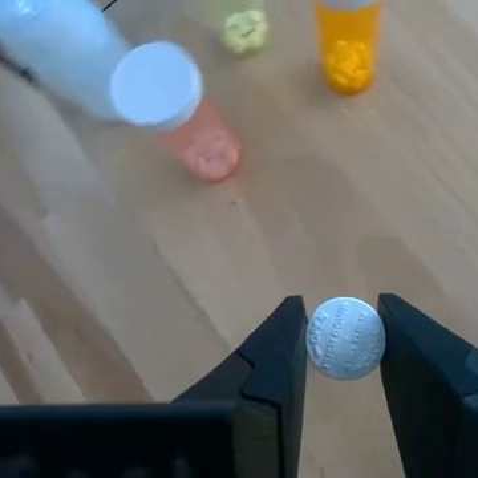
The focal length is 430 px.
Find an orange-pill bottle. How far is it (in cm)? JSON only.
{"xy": [349, 21], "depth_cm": 13.8}
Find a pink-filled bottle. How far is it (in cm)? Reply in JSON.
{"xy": [157, 79], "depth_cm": 12.5}
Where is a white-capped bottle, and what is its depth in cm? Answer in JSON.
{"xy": [57, 35], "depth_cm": 14.3}
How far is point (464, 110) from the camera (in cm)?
18.1
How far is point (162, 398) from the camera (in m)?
0.32
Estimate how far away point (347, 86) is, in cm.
18.0
